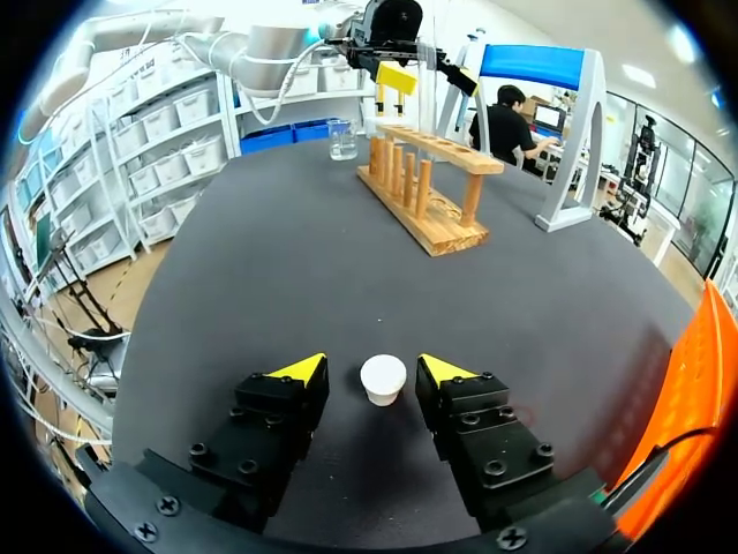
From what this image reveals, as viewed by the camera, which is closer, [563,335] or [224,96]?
[563,335]

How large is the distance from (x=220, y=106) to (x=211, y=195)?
156.2 centimetres

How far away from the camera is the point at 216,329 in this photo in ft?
0.51

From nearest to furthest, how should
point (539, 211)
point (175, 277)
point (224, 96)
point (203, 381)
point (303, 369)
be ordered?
point (303, 369), point (203, 381), point (175, 277), point (539, 211), point (224, 96)

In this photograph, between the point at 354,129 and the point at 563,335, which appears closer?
the point at 563,335

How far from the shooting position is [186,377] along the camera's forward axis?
0.12 m

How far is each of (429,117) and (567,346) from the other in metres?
0.28

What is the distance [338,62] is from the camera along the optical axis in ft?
4.15

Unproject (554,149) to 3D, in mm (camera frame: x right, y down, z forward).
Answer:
(1340, -896, 1272)

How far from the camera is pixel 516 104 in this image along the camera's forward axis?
1.27 metres

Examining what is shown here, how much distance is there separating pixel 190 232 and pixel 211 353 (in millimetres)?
223

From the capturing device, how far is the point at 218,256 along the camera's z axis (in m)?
0.22

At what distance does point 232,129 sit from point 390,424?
6.512 feet

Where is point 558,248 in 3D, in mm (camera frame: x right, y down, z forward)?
(216, -25, 224)

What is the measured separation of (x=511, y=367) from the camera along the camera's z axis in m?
0.13

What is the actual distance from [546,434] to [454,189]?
0.33m

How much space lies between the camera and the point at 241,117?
1611 millimetres

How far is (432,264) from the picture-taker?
0.677 ft

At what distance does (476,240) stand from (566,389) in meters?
0.16

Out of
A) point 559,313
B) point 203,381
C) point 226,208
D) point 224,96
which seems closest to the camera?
point 203,381

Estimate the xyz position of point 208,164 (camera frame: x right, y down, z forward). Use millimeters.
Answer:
(-1229, -781, 1371)

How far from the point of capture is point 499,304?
169 mm

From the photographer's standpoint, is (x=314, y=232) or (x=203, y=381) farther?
(x=314, y=232)
